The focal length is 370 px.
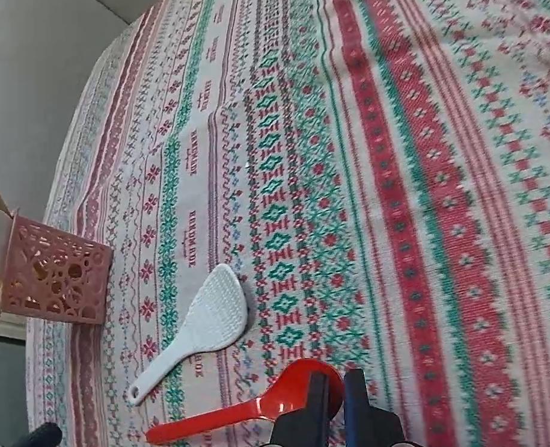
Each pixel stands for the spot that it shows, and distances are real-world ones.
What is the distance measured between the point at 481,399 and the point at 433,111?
150 millimetres

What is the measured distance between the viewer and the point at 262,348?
0.638 ft

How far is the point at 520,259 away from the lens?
0.14 meters

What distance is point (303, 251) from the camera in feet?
0.66

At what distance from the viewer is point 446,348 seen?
0.14 m

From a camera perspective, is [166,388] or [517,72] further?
[166,388]

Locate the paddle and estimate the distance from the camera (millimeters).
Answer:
(204, 326), 218 millimeters

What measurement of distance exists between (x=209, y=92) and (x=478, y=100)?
22.9cm

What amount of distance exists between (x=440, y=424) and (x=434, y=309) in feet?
0.17

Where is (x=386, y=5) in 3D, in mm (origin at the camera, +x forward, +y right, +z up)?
(243, 76, 173)

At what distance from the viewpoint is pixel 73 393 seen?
292mm

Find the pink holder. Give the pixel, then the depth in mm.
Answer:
(54, 278), 257 mm

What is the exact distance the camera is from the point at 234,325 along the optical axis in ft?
0.68

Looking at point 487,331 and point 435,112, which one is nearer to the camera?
point 487,331

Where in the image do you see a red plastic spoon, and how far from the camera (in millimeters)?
[240,408], 149 millimeters

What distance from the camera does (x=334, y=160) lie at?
0.21 metres

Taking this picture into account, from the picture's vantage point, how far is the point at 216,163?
0.27 meters

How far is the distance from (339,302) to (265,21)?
0.912 ft

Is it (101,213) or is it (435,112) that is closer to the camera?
(435,112)

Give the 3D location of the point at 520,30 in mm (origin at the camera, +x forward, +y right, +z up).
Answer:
(168, 139, 127)
